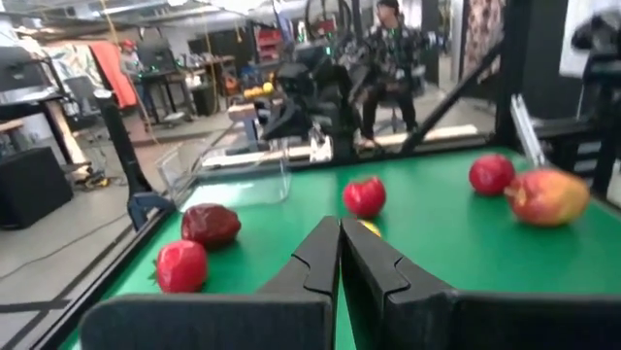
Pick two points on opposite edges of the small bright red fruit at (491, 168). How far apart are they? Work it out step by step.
True span: about 6.5 cm
Edge pixels: (491, 155), (491, 194)
Span in pixels = 194 - 155 = 39 px
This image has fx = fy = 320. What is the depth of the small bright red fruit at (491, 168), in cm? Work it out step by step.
Depth = focal length * true span / span in pixels = 320 * 6.5 / 39 = 53.3 cm
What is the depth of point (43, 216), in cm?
299.6
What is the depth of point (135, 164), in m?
2.958
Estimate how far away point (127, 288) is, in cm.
43.4
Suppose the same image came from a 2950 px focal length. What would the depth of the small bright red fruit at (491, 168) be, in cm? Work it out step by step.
Depth = focal length * true span / span in pixels = 2950 * 6.5 / 39 = 491.7 cm
